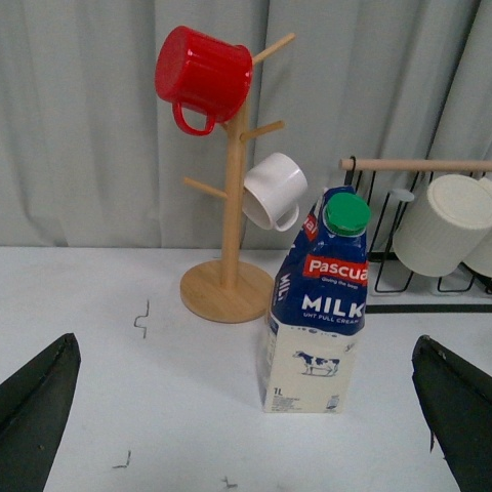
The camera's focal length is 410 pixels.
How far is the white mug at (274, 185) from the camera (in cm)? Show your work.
Real span ≈ 9.1 cm
Opposite edges: (262, 228), (284, 155)
Span in pixels = √((284 - 262)² + (228 - 155)²) = 76 px
Depth = focal length × real span / span in pixels = 410 × 9.1 / 76 = 49.1 cm
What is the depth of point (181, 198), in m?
0.569
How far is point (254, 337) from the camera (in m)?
0.474
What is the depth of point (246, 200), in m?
0.493
